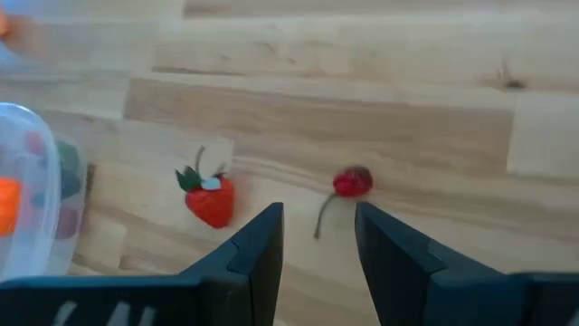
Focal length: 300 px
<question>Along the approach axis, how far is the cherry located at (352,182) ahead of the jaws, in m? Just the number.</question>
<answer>0.061</answer>
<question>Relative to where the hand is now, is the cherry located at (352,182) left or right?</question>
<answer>right</answer>
